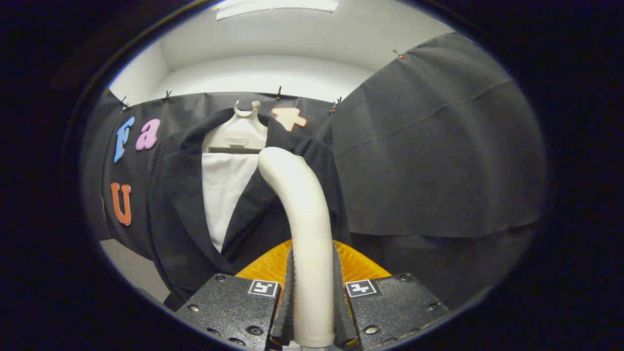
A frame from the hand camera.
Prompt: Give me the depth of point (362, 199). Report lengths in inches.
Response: 22.8

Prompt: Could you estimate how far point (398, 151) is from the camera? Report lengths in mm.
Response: 433

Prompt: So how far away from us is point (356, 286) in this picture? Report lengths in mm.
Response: 61

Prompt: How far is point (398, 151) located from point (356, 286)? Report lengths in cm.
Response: 46.7

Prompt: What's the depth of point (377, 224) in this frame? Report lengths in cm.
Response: 48.9

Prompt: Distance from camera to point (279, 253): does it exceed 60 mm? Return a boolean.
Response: true

